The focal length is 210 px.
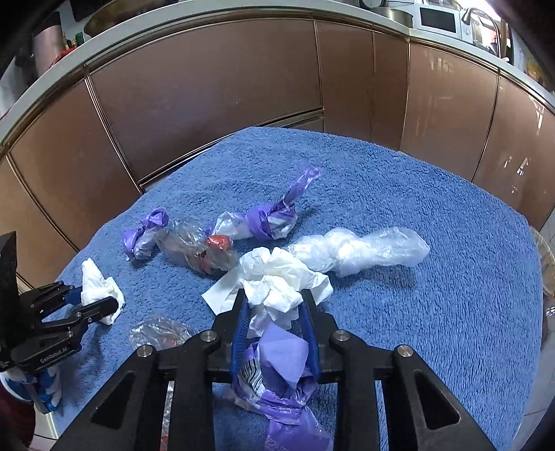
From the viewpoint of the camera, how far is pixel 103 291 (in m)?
0.17

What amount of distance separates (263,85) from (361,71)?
399mm

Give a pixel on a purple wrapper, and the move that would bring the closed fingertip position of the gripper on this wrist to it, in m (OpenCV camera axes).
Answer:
[274, 377], offset (-0.001, 0.027, -0.045)

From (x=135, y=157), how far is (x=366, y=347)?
0.52 meters

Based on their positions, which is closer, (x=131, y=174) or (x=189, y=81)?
(x=189, y=81)

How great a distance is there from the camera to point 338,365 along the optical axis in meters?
0.06

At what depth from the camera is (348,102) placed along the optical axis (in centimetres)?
59.4

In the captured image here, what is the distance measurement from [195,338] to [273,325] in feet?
0.14

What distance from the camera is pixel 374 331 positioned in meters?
0.13

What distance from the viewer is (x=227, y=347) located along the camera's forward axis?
2.85 inches

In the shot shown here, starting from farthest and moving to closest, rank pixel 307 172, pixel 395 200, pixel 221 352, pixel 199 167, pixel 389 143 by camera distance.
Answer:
pixel 389 143 > pixel 199 167 > pixel 395 200 > pixel 307 172 > pixel 221 352

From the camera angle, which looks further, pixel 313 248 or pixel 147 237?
pixel 147 237

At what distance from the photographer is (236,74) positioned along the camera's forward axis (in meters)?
0.38

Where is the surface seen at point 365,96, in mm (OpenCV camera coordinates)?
(341, -539, 606)

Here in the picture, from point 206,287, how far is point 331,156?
9.18 inches

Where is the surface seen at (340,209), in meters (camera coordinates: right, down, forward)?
(0.069, -0.033, 0.211)

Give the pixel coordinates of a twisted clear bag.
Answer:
(360,250)

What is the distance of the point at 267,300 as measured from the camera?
11.0cm

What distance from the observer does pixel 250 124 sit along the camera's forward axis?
19.22 inches

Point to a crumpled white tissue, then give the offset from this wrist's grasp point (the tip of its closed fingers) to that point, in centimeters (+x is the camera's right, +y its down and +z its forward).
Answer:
(277, 277), offset (0.1, -1.5, -0.7)
